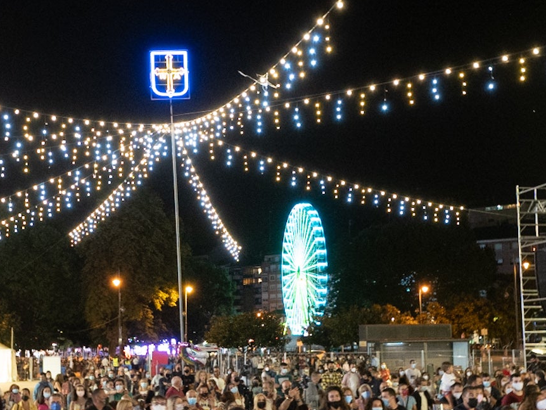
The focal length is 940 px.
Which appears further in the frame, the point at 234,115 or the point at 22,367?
the point at 22,367

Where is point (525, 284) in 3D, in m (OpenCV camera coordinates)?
(16.25, 5.17, 61.66)

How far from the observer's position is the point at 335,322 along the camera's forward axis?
55667 millimetres

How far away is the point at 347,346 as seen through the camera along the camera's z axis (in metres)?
50.5

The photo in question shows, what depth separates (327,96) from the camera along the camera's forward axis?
2084 centimetres

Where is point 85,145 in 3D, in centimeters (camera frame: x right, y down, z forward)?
(-508, -160, 2546)

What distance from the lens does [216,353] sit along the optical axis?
34.4 meters

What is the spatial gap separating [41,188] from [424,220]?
48.3m

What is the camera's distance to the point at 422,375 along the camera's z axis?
22779mm

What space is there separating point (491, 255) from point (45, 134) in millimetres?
59578

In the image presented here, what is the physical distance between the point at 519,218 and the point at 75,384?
2053 cm

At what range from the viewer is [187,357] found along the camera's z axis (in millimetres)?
32171

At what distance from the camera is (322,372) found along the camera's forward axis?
22098 mm

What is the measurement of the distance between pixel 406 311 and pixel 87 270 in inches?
1036

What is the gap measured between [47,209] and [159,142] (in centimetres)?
897

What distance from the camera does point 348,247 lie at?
74768 mm

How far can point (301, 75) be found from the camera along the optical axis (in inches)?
772

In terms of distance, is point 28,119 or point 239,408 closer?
point 239,408

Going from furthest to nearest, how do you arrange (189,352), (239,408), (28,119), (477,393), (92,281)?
(92,281), (189,352), (28,119), (477,393), (239,408)

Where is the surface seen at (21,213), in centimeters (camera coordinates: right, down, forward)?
(-1019, 37, 3776)

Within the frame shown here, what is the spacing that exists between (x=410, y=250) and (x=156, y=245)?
2365 centimetres

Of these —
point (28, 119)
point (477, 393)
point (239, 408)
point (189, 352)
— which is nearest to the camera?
point (239, 408)

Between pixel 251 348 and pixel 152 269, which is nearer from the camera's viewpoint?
pixel 251 348
